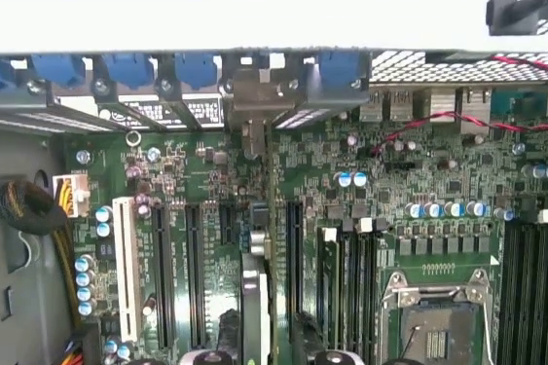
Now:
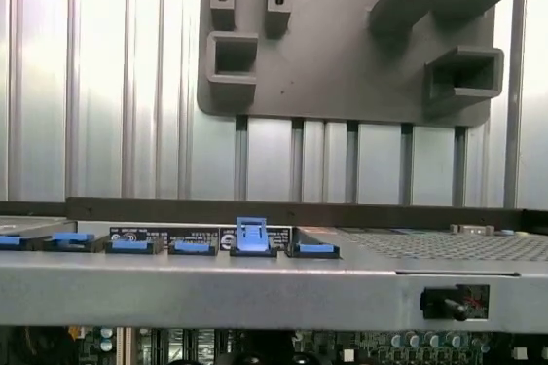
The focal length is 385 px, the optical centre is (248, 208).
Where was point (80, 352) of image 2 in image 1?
[75, 240]
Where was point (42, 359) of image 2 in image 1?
[30, 223]
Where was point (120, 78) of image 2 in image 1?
out of view
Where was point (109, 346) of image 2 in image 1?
[106, 231]
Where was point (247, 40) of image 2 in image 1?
out of view
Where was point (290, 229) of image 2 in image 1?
hidden
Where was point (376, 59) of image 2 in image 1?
out of view
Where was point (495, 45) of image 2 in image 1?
out of view
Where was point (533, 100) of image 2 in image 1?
out of view
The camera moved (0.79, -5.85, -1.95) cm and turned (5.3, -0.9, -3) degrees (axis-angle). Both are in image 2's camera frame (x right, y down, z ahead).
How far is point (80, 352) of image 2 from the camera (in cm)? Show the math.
Match in image 1: (75, 240)
Lens distortion: small
Without the rotation = (75, 240) rotated by (-5.3, 0.9, 3) degrees = (78, 267)
Disparity in y = 267 − 352 = -85 px
Pixels from centre = 267 − 208 = 59 px
Depth = (focal length × move down − pixels from centre × move ahead) ÷ disparity = (385 × (-5.85) − 59 × (-1.95)) ÷ (-85) = (-2252.25 − (-115.05)) ÷ (-85) = -2137.2 ÷ (-85) = 25.1 cm
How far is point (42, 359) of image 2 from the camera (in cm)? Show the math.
Match in image 1: (30, 223)
Lens distortion: small
Without the rotation = (30, 223) rotated by (-5.3, 0.9, 3) degrees = (35, 247)
Disparity in y = 247 − 359 = -112 px
Pixels from centre = 247 − 208 = 39 px
Depth = (focal length × move down − pixels from centre × move ahead) ÷ disparity = (385 × (-5.85) − 39 × (-1.95)) ÷ (-112) = (-2252.25 − (-76.05)) ÷ (-112) = -2176.2 ÷ (-112) = 19.4 cm
